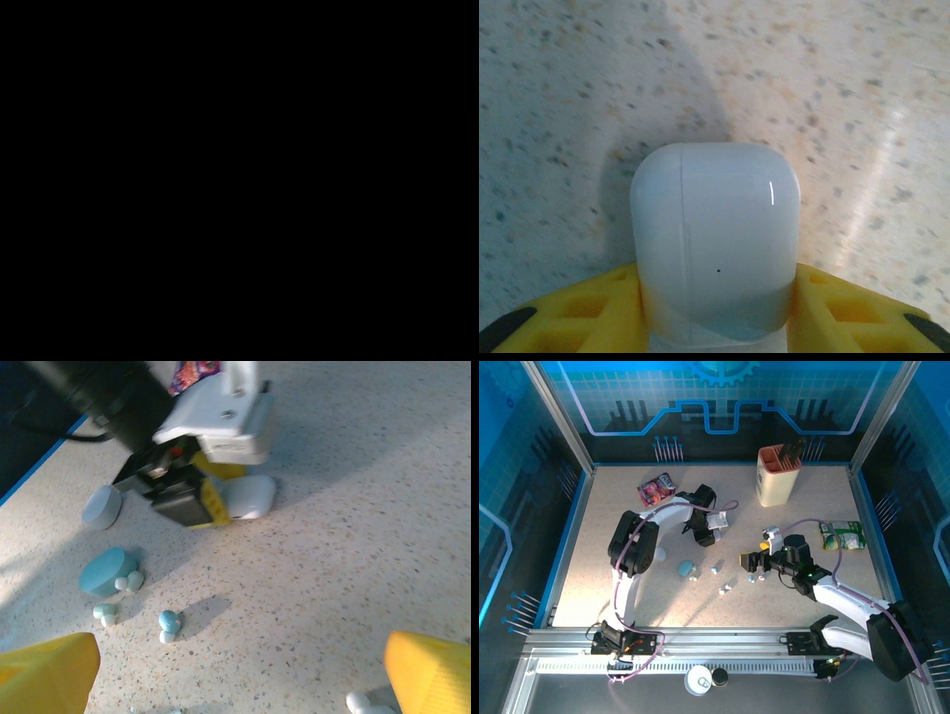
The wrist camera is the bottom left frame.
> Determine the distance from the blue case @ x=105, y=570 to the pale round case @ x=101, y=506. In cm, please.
around 10.5cm
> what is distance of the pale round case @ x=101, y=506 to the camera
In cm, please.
around 35.1cm
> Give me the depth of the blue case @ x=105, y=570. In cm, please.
around 28.4cm
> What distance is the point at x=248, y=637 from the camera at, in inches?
around 8.4in
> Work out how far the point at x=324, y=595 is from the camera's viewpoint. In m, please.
around 0.207m
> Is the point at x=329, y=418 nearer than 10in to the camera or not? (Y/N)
N
